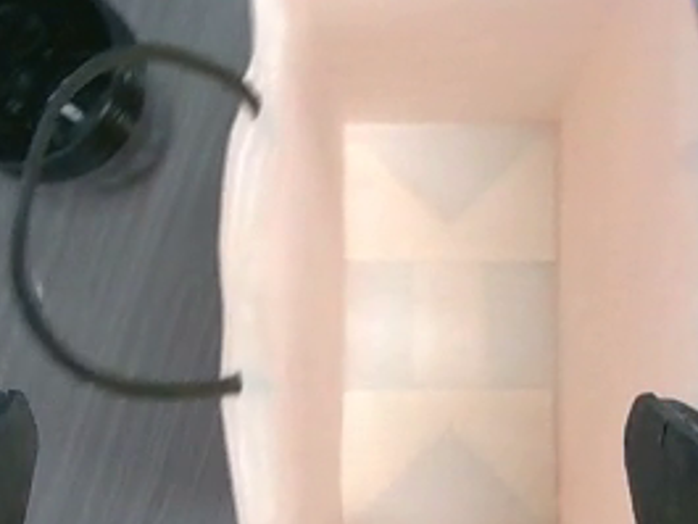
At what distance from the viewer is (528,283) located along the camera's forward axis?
1.724ft

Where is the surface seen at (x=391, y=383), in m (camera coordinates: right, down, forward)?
(0.021, 0.062, 0.526)

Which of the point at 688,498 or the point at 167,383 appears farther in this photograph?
the point at 167,383

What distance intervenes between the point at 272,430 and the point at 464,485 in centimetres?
24.8

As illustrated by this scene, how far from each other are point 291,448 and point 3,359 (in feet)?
0.879

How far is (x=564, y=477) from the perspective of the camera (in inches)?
19.98

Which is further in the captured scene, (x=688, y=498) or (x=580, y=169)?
(x=580, y=169)

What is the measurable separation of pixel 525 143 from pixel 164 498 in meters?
0.260

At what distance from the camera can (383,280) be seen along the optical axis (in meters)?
0.532

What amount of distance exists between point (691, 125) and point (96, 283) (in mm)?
357

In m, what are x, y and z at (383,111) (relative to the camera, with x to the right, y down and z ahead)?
(0.017, -0.074, 0.511)

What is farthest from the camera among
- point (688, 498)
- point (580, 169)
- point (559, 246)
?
point (559, 246)

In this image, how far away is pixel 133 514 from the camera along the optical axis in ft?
1.742

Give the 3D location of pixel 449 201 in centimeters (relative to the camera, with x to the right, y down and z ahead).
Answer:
(5.1, -3.1, 53.3)

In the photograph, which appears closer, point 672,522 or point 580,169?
point 672,522

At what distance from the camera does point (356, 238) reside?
535mm

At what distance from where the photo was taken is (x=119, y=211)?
548mm

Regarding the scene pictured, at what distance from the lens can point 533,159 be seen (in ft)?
1.745

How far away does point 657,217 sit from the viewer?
11.81 inches

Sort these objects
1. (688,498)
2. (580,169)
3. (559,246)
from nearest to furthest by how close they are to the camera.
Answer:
1. (688,498)
2. (580,169)
3. (559,246)

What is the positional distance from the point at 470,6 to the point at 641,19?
50 mm

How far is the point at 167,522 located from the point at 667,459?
0.434 meters

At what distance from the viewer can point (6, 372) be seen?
54.4cm
